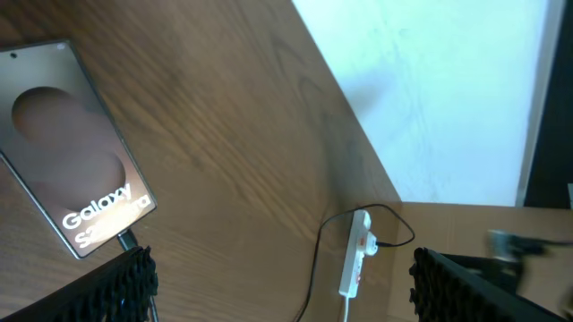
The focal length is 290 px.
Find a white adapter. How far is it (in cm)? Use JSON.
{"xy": [361, 247], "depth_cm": 67.6}
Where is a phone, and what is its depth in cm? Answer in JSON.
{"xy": [64, 151], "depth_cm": 22.6}
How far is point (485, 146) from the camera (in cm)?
72.9
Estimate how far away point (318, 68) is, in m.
0.586
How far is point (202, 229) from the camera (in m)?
0.349
